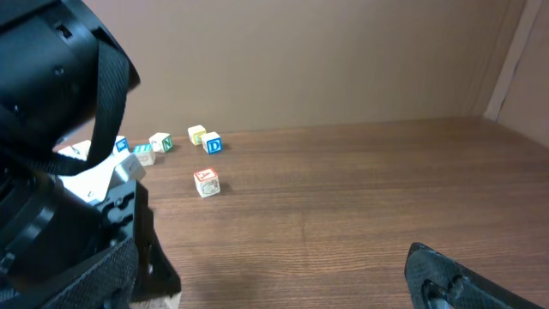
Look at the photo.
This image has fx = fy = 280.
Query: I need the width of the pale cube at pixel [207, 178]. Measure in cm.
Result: Something like 3.4 cm.
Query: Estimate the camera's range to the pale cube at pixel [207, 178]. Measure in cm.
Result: About 41.9 cm from the camera.
